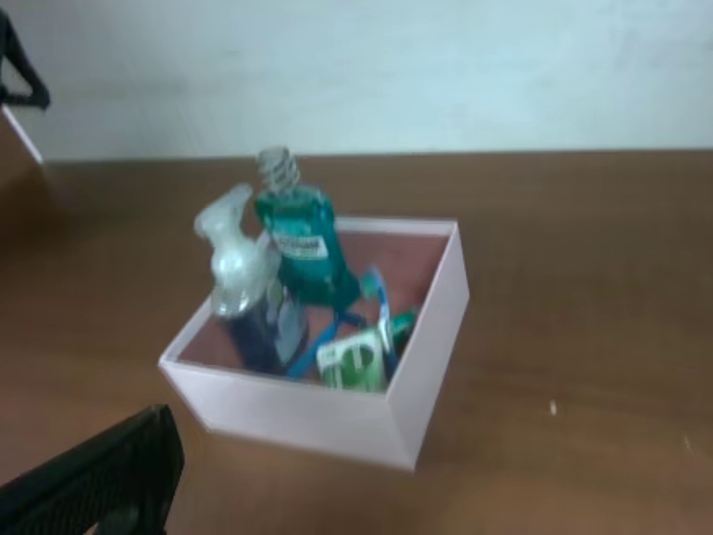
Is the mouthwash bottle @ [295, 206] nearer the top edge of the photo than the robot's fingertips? Yes.
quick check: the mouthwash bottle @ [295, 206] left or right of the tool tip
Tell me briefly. The mouthwash bottle @ [295, 206] is positioned to the gripper's left.
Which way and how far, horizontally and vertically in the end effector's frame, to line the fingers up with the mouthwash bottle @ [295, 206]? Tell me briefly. Move 12.6 centimeters to the left and 9.9 centimeters down.
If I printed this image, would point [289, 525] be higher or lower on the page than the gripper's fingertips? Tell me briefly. In the image, point [289, 525] appears lower than the gripper's fingertips.
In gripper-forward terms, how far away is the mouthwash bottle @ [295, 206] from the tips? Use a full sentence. In the pointing direction, the distance still to close between the jaws and the mouthwash bottle @ [295, 206] is 36.9 centimeters.
